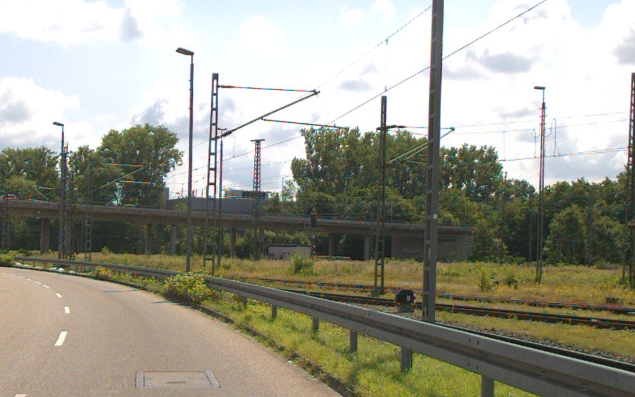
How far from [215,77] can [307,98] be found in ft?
11.2

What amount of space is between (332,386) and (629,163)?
54.1m

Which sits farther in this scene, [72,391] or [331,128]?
[331,128]

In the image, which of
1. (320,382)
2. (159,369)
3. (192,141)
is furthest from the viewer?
(192,141)

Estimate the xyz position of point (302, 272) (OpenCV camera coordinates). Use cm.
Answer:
(-107, 495, 7189)

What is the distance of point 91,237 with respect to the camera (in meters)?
65.3

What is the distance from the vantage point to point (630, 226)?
56039 millimetres

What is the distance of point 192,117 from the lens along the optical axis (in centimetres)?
4591

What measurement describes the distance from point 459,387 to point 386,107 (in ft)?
122

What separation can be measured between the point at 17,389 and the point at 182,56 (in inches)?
1409

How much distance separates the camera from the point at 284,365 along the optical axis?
558 inches

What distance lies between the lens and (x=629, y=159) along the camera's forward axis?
62.8 m

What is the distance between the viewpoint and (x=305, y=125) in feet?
121

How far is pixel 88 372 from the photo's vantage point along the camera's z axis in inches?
508

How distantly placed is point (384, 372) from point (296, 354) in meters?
3.66

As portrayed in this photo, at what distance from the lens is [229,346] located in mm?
17079

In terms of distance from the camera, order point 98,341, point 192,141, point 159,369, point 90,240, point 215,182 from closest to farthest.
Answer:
point 159,369
point 98,341
point 215,182
point 192,141
point 90,240

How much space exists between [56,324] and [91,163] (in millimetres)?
45078

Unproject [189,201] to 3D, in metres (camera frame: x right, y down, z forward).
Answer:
(-5.79, 0.09, 45.71)

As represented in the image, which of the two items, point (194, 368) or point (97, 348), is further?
point (97, 348)

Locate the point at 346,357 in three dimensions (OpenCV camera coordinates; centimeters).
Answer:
(36, 189, 1266)

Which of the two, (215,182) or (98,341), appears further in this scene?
(215,182)

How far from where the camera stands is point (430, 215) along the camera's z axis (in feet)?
56.4
